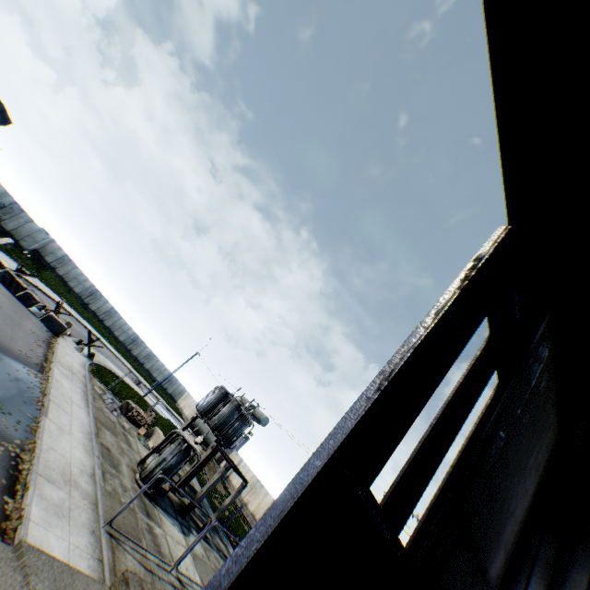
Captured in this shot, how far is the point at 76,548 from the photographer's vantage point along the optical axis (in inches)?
320

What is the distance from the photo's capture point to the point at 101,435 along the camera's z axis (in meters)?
15.5

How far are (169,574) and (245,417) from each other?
11352 millimetres

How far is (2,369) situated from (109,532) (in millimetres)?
7988

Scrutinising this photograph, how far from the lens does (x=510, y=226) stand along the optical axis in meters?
5.81

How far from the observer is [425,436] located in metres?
5.07

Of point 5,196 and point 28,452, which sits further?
point 5,196

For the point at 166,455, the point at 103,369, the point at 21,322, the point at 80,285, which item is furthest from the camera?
the point at 80,285

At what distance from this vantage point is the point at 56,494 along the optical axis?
29.6ft

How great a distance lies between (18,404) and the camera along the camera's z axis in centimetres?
1135

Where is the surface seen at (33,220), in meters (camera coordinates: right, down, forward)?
(-31.70, -9.00, 35.78)

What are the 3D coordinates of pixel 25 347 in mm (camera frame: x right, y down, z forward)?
(-14639, 2828, 16016)

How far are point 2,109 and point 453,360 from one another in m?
29.3

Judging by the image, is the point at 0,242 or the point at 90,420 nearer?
the point at 90,420

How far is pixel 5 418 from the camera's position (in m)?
9.99

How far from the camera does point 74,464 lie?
11.1 meters

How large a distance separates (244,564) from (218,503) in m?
31.4

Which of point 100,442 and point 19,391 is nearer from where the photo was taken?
point 19,391

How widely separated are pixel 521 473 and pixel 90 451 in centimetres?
1581

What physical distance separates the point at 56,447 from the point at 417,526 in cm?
1248

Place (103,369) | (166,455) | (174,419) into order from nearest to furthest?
(166,455)
(103,369)
(174,419)

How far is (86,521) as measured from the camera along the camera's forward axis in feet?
30.5

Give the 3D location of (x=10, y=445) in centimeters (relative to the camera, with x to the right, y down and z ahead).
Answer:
(-889, 471, 922)
